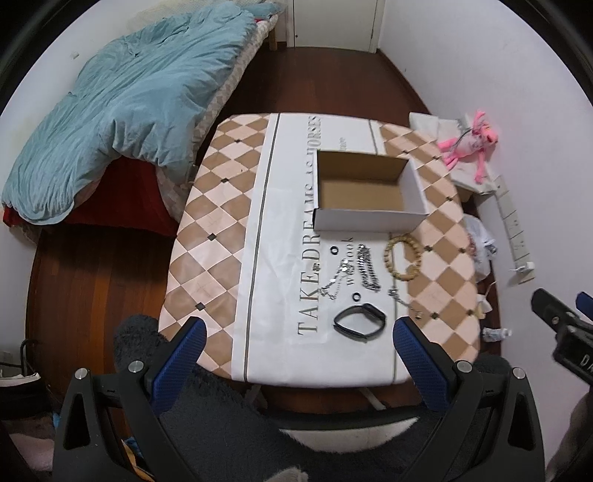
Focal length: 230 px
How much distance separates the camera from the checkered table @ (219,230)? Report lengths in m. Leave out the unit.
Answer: 0.376
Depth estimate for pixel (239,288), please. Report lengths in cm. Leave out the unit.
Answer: 34.1
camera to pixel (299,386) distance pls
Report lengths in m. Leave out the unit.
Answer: 0.294
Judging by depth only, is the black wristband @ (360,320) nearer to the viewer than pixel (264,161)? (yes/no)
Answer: yes
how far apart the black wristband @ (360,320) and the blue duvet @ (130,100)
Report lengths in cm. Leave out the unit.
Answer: 65.0
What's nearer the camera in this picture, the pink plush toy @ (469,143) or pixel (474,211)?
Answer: pink plush toy @ (469,143)
